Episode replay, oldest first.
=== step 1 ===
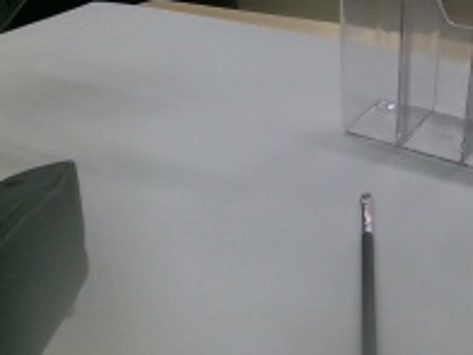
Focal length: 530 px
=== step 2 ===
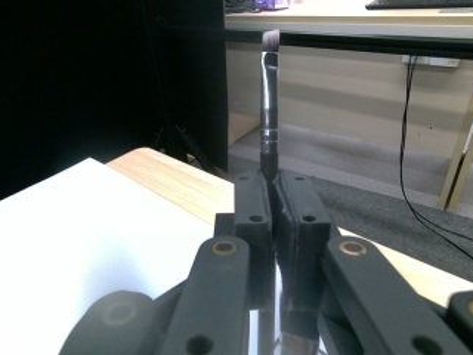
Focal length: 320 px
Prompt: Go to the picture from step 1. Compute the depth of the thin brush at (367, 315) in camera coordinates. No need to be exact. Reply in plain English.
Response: The range from the camera to the thin brush at (367, 315) is 22 cm.

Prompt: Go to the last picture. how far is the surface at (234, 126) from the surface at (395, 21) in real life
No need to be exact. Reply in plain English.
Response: The estimated distance from the surface at (234, 126) to the surface at (395, 21) is 107 cm.

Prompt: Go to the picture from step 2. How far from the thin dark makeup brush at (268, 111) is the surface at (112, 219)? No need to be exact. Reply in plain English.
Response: Measured point to point, the surface at (112, 219) and the thin dark makeup brush at (268, 111) are 32 cm apart.

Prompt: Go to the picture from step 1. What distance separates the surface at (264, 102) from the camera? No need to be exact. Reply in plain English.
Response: By my estimate, the surface at (264, 102) is 40 cm from the camera.

